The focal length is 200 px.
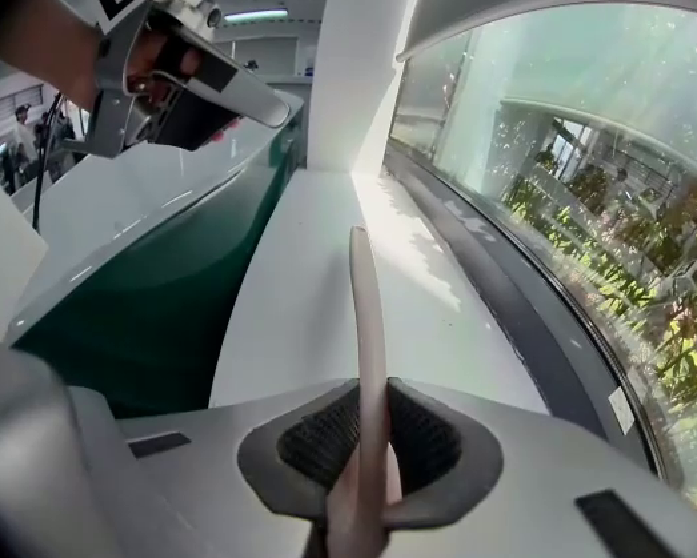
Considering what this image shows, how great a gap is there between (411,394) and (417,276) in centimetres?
17.9

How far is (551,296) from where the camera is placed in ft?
0.534

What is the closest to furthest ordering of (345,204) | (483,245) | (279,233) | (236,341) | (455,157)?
(236,341)
(483,245)
(279,233)
(345,204)
(455,157)

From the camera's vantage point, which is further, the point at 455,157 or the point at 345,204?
the point at 455,157

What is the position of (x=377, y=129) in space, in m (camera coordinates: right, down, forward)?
(0.068, -0.390, 0.454)

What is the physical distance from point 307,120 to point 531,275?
57.6cm

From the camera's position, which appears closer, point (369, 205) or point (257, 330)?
point (257, 330)

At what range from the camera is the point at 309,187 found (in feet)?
1.400

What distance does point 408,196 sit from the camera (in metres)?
0.453

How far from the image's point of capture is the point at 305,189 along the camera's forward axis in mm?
411

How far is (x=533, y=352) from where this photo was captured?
14.3cm

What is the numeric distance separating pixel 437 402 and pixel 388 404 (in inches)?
1.30

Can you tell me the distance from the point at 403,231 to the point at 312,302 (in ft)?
0.673

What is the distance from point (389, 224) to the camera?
1.095 feet

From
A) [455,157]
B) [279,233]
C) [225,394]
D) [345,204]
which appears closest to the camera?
[225,394]

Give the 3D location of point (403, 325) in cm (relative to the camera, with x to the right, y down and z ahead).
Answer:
(5.2, 4.5, 18.5)

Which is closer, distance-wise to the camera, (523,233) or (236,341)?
(236,341)

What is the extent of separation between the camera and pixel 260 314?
181 millimetres

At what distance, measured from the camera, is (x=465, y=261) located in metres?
0.256

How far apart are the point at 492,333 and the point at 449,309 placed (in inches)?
2.14

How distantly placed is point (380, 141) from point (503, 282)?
0.478 meters

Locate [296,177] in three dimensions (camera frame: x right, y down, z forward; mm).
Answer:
(-131, -247, 465)

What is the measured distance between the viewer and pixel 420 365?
155 millimetres
